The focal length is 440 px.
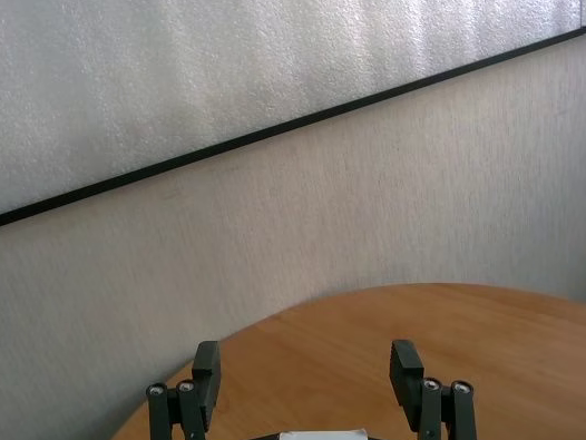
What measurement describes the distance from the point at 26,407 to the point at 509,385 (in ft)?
1.70

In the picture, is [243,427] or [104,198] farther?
[104,198]

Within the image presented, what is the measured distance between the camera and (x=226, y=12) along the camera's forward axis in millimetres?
463

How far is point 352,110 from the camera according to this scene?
550 millimetres

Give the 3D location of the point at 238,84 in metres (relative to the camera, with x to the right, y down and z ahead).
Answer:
(-0.060, -0.151, 0.488)

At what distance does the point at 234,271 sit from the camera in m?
0.56

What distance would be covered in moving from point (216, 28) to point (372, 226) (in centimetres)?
34.1

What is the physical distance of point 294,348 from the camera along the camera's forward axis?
52.7 centimetres

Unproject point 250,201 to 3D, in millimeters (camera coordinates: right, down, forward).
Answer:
(-54, -24, 550)

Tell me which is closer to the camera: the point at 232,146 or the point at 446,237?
the point at 232,146

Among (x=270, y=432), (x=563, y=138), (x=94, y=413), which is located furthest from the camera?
(x=563, y=138)

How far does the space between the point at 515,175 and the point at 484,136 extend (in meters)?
0.11

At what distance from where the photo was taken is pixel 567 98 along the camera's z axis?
0.76 meters

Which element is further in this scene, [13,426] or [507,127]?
[507,127]

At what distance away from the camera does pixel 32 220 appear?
0.45 metres

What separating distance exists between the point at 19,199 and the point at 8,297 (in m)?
0.11

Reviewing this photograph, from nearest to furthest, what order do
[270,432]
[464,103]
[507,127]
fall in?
[270,432] → [464,103] → [507,127]

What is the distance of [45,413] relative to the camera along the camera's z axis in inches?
19.61

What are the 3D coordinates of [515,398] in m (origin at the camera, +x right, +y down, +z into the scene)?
(0.198, 0.159, 0.389)

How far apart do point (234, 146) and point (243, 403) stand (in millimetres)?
282

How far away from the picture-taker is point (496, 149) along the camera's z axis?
0.71m

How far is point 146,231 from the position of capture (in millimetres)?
502

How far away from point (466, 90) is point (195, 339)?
524 millimetres
